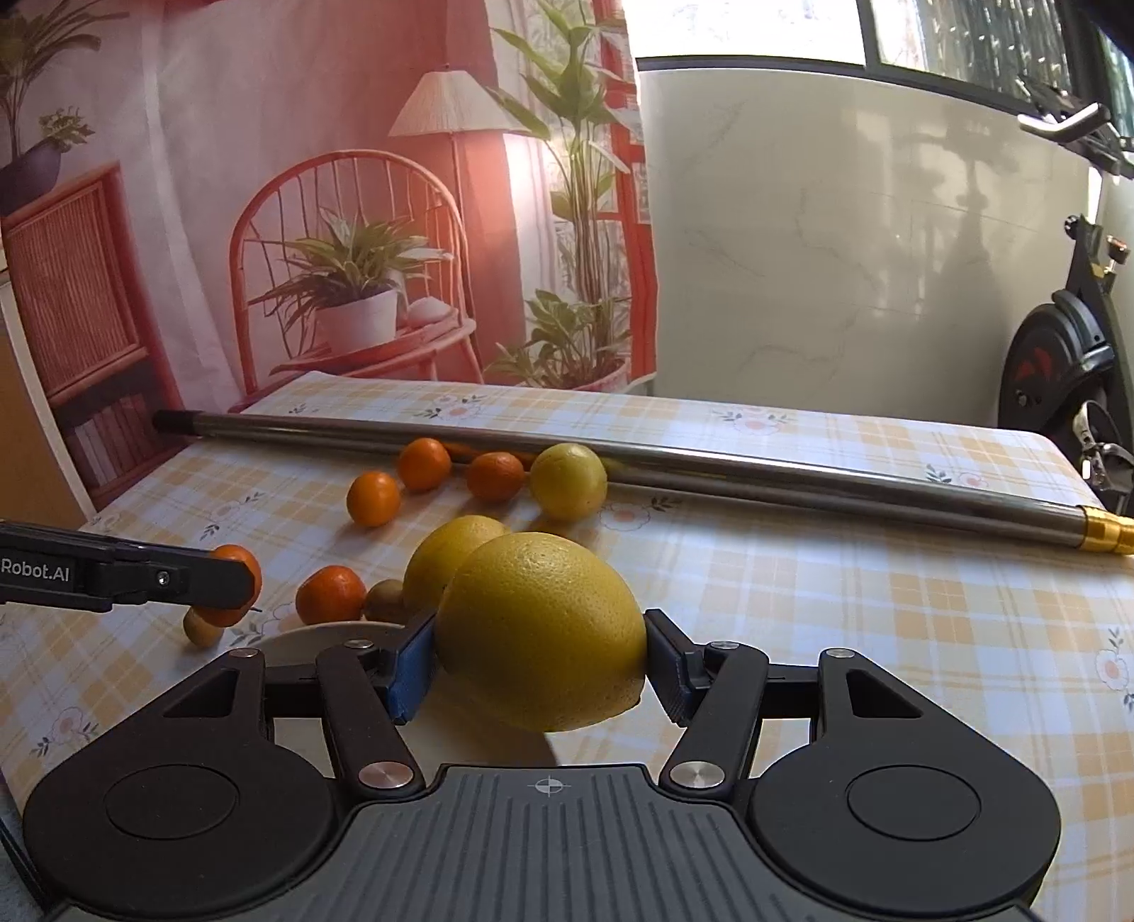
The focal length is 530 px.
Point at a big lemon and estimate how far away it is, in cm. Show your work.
Position in the image: (446, 545)
Opposite edges: (403, 600), (485, 516)
Apparent size = √((485 - 403)² + (600 - 516)²) = 117 px
Actual size ≈ 5.5 cm
Depth = focal length × actual size / apparent size = 530 × 5.5 / 117 = 24.9 cm
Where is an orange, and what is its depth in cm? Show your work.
Position in the image: (423, 462)
Opposite edges: (410, 442), (436, 486)
Apparent size = √((436 - 410)² + (486 - 442)²) = 51 px
Actual size ≈ 3.6 cm
Depth = focal length × actual size / apparent size = 530 × 3.6 / 51 = 37.4 cm
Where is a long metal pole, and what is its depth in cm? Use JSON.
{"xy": [797, 484], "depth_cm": 29.5}
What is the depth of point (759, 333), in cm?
124.3
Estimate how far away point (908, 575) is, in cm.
24.2
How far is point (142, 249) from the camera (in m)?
0.519
